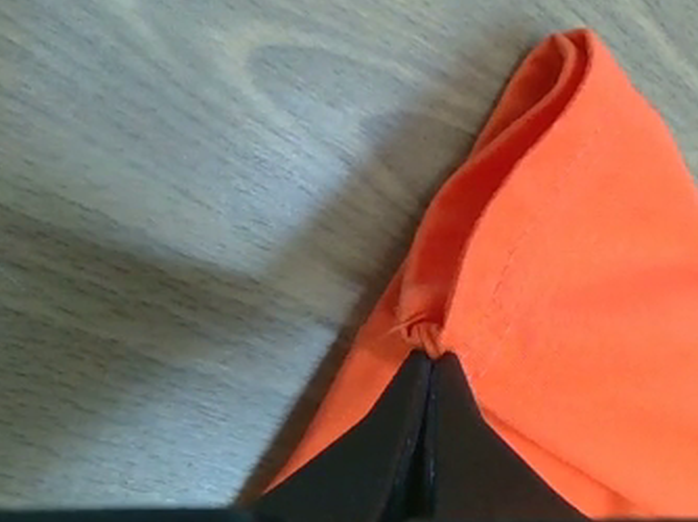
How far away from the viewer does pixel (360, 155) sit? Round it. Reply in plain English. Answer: From where the picture was taken, pixel (360, 155) is about 17 cm away.
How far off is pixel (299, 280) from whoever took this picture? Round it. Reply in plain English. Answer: By my estimate, pixel (299, 280) is 17 cm from the camera.
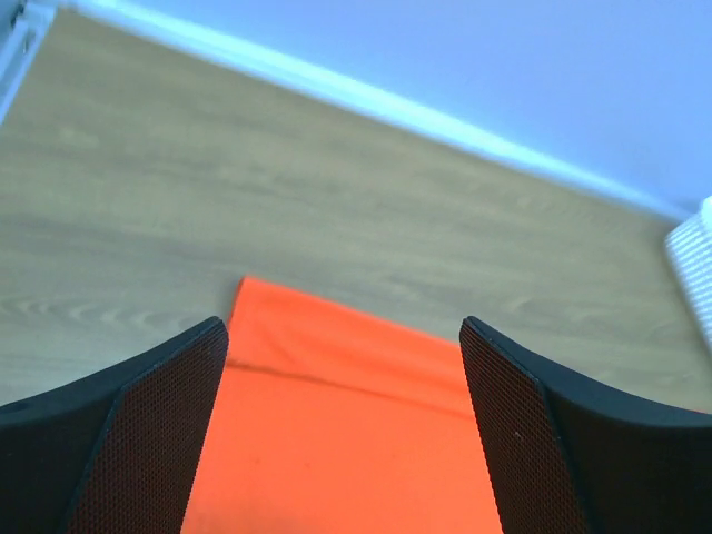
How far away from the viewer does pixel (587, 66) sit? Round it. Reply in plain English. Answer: From where the picture was taken, pixel (587, 66) is about 55 cm away.
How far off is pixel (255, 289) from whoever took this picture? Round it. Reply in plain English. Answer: By my estimate, pixel (255, 289) is 39 cm from the camera.
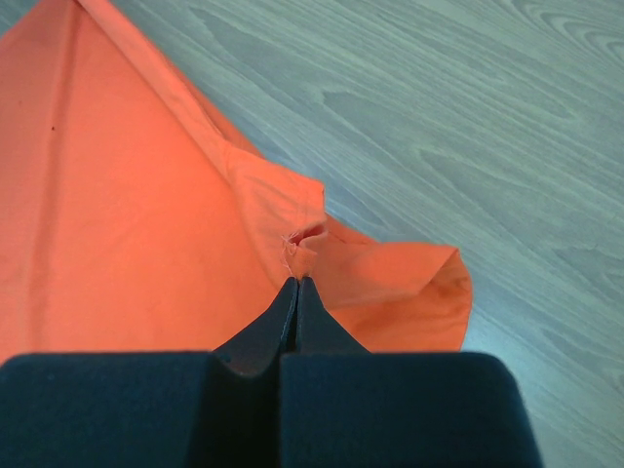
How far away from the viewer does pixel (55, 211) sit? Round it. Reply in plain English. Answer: From where the picture was taken, pixel (55, 211) is about 37 cm away.
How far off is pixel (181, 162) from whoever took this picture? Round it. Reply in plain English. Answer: By my estimate, pixel (181, 162) is 37 cm from the camera.
